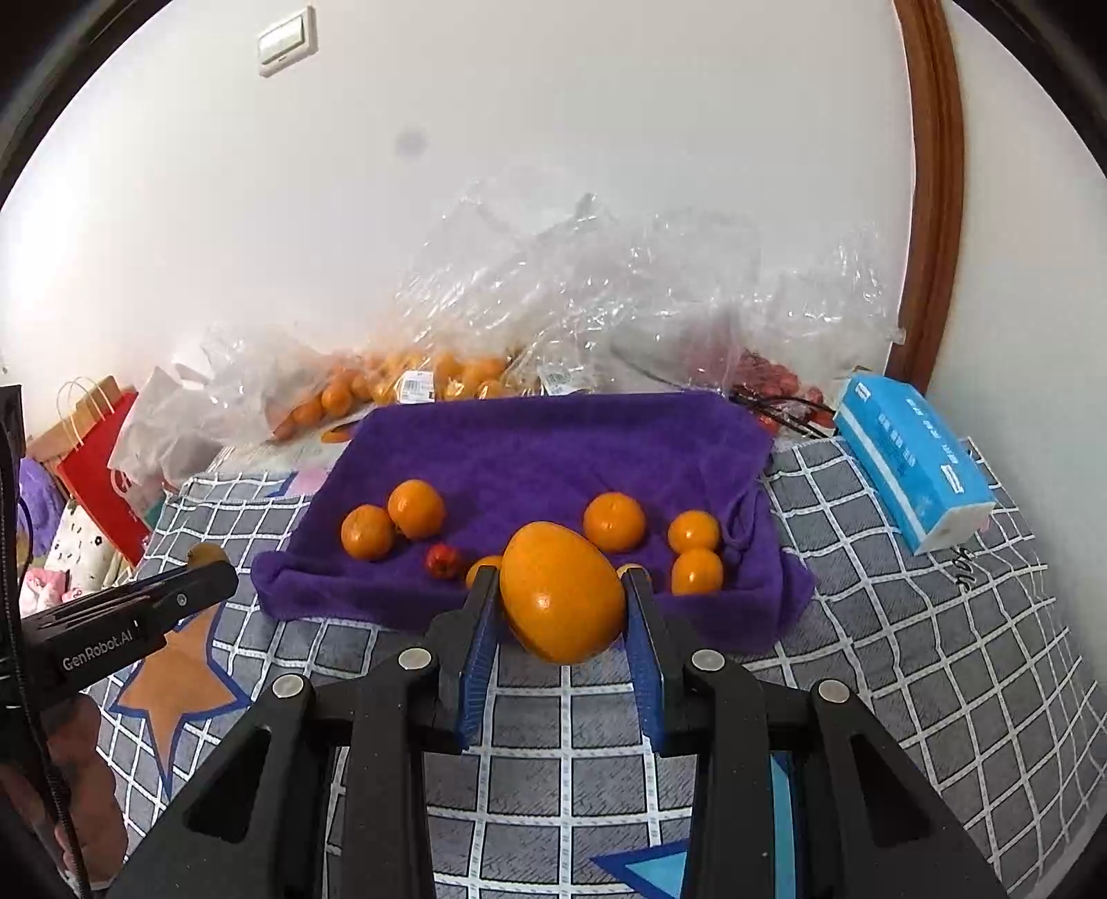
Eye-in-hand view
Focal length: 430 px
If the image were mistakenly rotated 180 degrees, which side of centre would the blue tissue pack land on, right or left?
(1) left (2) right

1

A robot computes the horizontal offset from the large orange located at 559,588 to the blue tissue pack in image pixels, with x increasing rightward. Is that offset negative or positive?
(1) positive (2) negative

1

